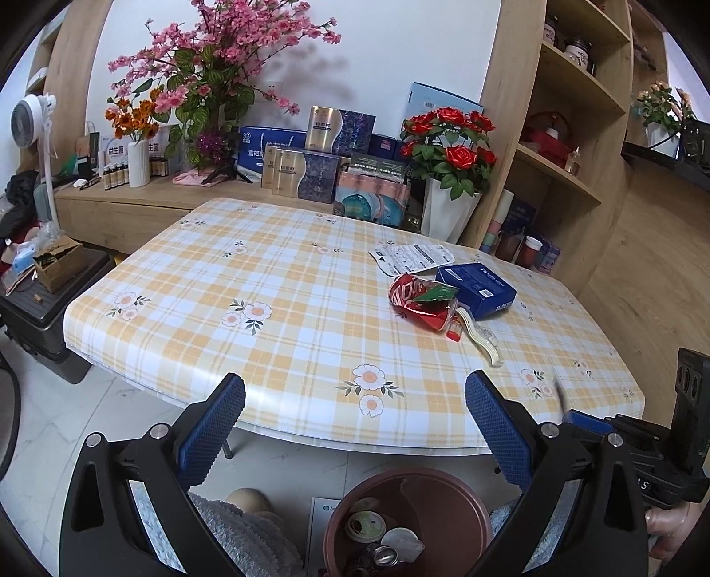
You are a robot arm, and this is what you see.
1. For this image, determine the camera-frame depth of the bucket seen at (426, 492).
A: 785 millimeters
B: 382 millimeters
B: 382 millimeters
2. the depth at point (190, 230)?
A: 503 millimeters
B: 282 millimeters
A: 503 millimeters
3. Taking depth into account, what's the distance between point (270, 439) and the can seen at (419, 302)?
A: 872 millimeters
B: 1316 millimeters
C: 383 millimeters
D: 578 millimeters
D: 578 millimeters
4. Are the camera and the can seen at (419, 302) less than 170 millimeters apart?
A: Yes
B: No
B: No
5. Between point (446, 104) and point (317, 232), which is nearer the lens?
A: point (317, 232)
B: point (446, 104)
A: point (317, 232)
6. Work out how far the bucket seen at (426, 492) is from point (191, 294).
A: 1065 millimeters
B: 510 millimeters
B: 510 millimeters
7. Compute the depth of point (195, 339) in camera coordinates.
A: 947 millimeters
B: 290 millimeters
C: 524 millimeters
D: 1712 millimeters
B: 290 millimeters
